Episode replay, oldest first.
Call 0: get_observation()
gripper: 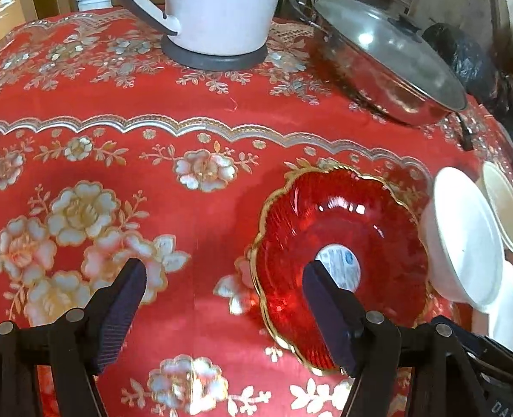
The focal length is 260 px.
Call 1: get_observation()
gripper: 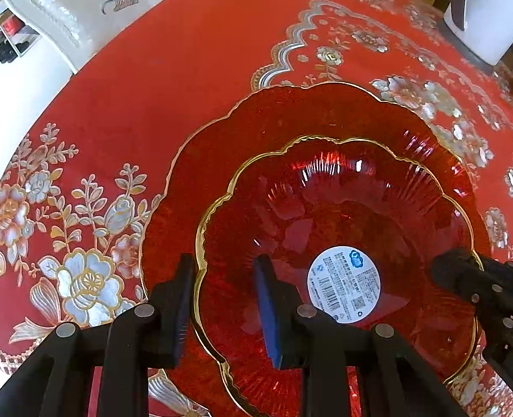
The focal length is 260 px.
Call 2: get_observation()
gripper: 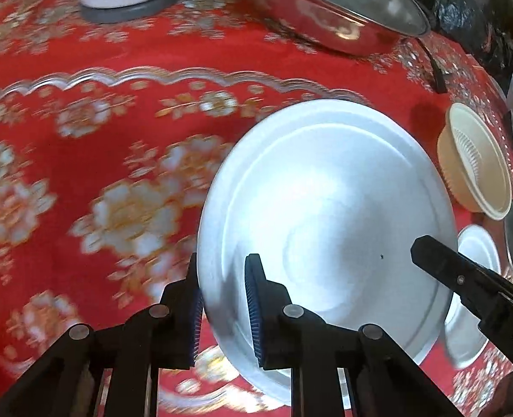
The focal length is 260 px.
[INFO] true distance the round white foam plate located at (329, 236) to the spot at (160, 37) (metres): 0.24
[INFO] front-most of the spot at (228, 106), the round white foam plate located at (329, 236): round white foam plate located at (329, 236)
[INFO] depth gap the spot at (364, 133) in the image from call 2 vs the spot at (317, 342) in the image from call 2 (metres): 0.07
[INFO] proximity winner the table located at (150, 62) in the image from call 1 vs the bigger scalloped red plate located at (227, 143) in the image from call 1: bigger scalloped red plate
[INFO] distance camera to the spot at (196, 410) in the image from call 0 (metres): 0.14
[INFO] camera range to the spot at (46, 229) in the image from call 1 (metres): 0.14
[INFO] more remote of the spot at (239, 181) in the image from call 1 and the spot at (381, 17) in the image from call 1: spot at (381, 17) in the image from call 1
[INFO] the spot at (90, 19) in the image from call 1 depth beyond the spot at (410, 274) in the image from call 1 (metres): 0.25
